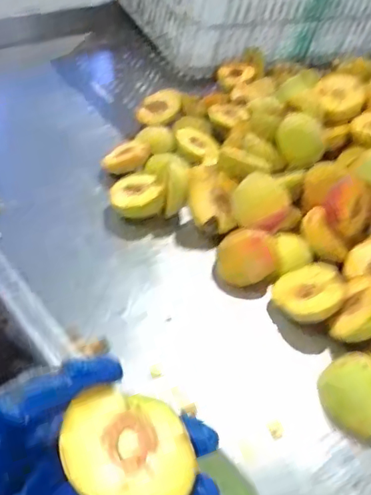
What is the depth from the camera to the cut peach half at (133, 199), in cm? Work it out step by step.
Edges: (109, 196), (165, 196)
Actual span parallel to the image plane ≈ 6.3 cm
Span in pixels = 165 - 109 = 56 px
Focal length ≈ 510 px
Distance = focal length * actual span / span in pixels = 510 * 6.3 / 56 = 57.4 cm
